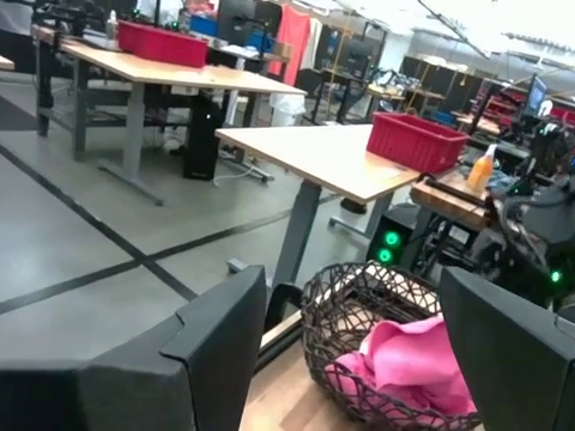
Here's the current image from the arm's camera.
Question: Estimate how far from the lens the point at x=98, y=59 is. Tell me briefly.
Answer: From the lens, the point at x=98, y=59 is about 248.4cm away.

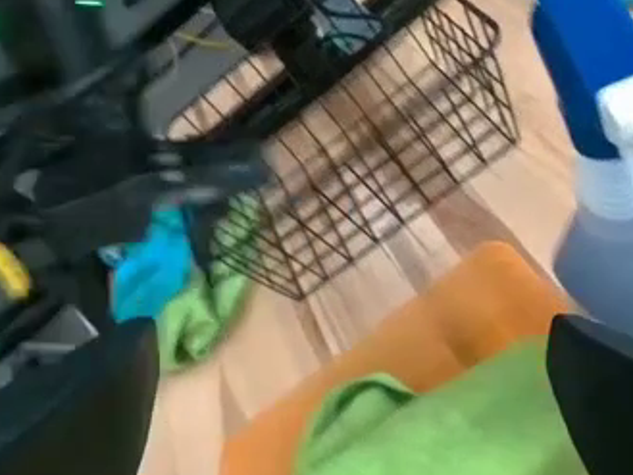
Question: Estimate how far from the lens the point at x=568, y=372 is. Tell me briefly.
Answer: From the lens, the point at x=568, y=372 is about 10.1cm away.

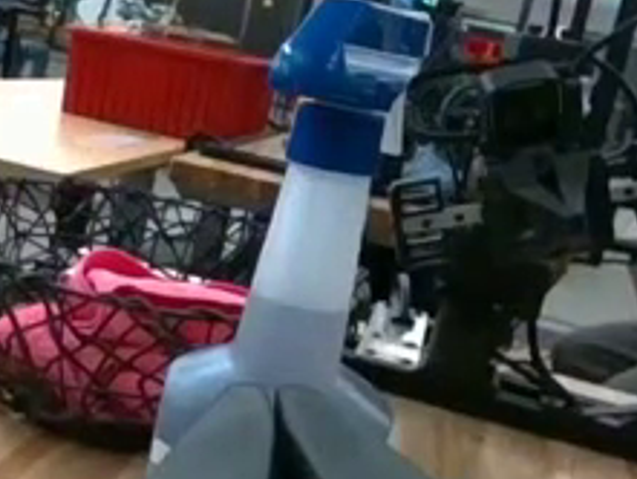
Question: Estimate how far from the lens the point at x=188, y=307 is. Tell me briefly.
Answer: From the lens, the point at x=188, y=307 is about 56.7cm away.

